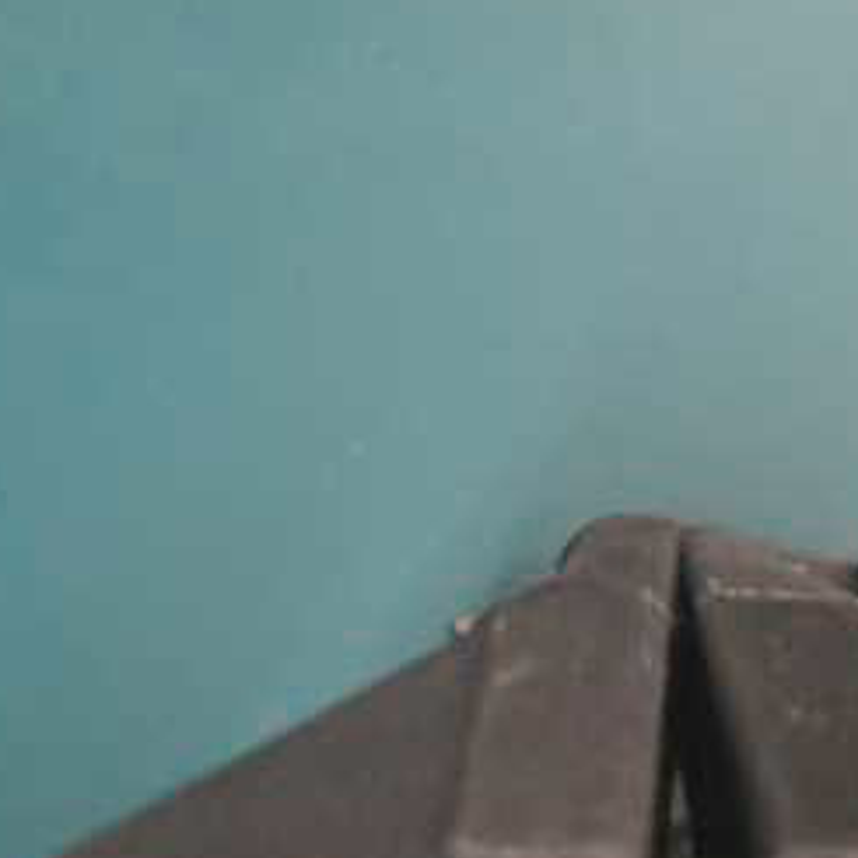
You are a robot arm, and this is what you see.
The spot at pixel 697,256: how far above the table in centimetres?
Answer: Its height is 0.0 cm.
